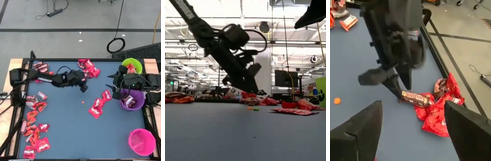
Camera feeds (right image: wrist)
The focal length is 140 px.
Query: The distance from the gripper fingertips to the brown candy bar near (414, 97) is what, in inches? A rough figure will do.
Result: The Euclidean distance from the gripper fingertips to the brown candy bar near (414, 97) is 12in.
